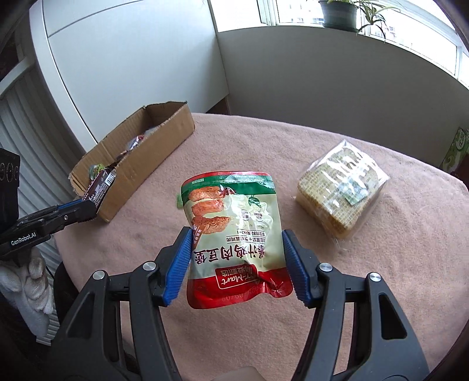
Does a 0.08 m opening suffice to grasp the green-and-red snack pouch across its width? Answer: Yep
need distance the green-and-red snack pouch @ (232,209) to the pink cloth @ (251,335)
I need it in meters. Answer: 0.121 m
The green-and-red snack pouch — depth? I need it in meters. Answer: 0.109 m
